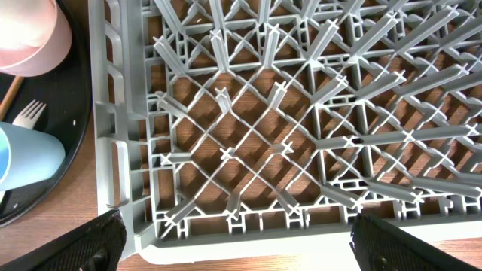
Would the jaws have to travel up or down in the wrist-cam image to be aimed directly at the pale pink bowl at (28, 61)?
(1) down
(2) up
=> (2) up
Give me the side offset to the pale pink bowl at (28, 61), measured from the fingertips.
(1) right: 22.9 cm
(2) left: 22.9 cm
=> (2) left: 22.9 cm
How far should I advance the hand so its fingertips are level with the pale pink bowl at (28, 61)?
(1) 19.8 cm
(2) 11.1 cm
(3) 35.4 cm
(4) 63.2 cm
=> (1) 19.8 cm
